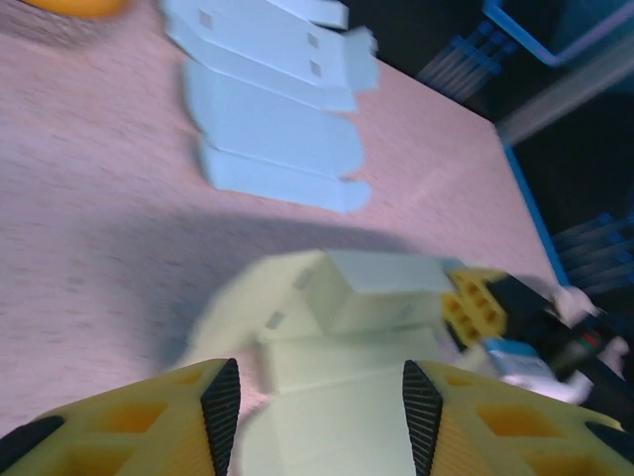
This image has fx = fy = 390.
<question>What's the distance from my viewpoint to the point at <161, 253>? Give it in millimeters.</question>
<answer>The point at <161, 253> sits about 279 millimeters away.</answer>
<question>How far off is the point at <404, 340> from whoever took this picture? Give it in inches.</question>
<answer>Depth: 14.9 inches.</answer>
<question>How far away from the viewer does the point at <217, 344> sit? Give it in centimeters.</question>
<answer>Looks like 25.3 centimeters.</answer>
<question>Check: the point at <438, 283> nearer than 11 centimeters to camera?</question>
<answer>No</answer>
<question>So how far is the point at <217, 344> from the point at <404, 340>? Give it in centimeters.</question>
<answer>The distance is about 20.0 centimeters.</answer>
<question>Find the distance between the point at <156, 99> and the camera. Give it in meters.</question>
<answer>Roughly 0.332 meters.</answer>
